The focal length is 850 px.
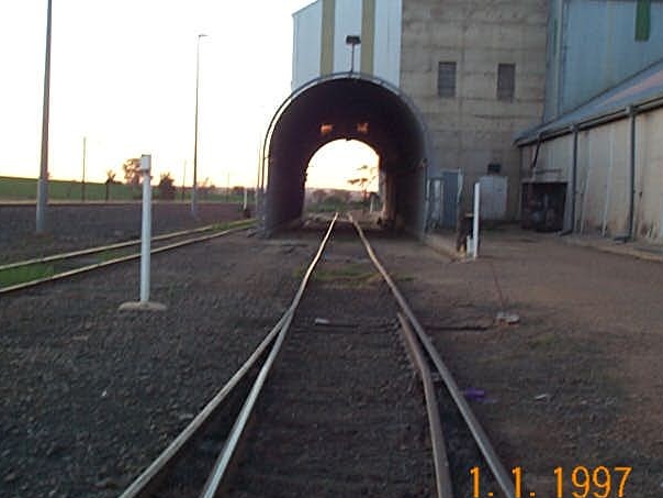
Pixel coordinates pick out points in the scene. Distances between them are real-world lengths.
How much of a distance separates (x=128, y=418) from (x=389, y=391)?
2.16 meters

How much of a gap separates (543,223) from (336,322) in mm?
22881

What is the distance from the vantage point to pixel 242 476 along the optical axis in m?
5.03

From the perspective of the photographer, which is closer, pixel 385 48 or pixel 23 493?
pixel 23 493

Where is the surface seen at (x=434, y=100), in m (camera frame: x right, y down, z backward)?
(4.49, -6.48, -37.31)

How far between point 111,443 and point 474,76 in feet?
111

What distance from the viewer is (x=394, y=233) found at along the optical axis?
3911 centimetres

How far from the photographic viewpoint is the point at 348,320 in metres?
11.1

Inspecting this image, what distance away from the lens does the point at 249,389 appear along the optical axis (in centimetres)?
712

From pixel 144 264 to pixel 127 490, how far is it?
7.32 metres

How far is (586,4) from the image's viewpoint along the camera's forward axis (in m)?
36.0

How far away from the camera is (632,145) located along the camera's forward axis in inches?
940

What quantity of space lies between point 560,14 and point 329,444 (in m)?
33.6

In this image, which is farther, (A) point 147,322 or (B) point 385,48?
(B) point 385,48

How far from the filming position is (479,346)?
376 inches

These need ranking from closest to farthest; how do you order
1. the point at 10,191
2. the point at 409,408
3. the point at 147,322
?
the point at 409,408 → the point at 147,322 → the point at 10,191

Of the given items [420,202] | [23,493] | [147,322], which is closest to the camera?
[23,493]

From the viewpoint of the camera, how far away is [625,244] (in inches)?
902

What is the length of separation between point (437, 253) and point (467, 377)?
1717 centimetres

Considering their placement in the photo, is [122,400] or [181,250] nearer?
[122,400]

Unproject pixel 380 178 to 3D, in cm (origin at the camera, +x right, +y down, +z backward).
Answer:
(385, -553, -6722)

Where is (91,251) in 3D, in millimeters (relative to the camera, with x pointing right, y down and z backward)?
(-6094, 56, -21727)

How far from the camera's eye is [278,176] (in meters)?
35.2
